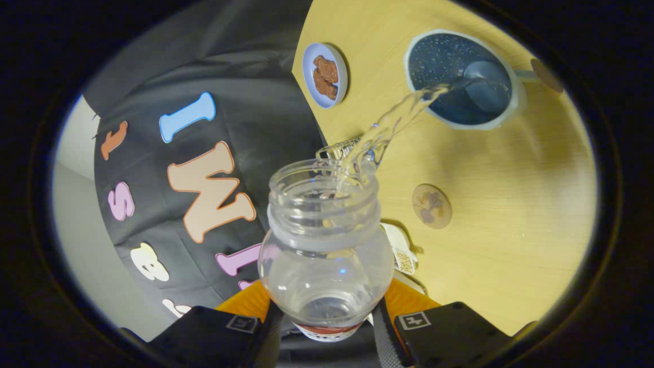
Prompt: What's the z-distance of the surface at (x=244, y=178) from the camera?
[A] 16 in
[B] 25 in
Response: [B]

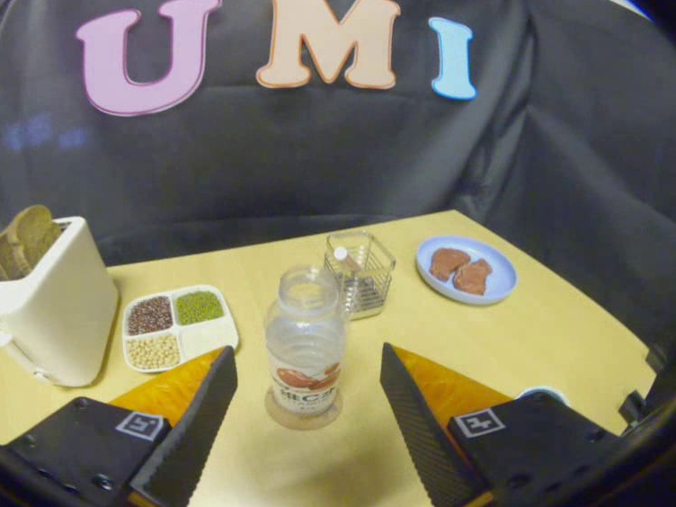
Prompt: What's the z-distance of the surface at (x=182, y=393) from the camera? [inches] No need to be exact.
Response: 4 in.

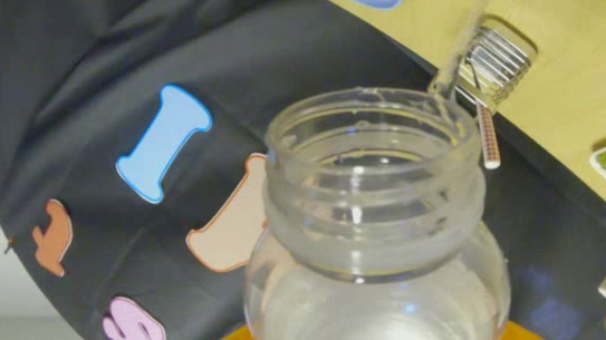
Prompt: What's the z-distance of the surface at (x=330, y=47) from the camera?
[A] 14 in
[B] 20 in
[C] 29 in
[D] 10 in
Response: [C]

